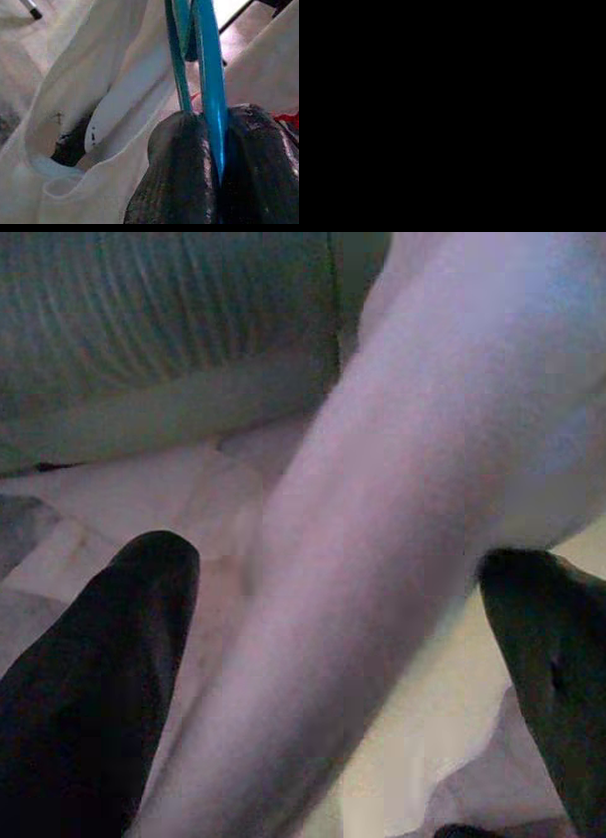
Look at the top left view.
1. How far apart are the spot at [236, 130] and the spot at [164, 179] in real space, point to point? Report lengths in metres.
0.020 m.
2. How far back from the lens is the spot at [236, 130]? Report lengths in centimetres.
7.4 cm.
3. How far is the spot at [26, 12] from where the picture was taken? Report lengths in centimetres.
98.6 cm.
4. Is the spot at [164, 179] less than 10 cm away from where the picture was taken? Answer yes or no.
Yes.
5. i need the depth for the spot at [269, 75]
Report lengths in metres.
0.617 m.
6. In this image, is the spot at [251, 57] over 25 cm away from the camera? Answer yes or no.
Yes.
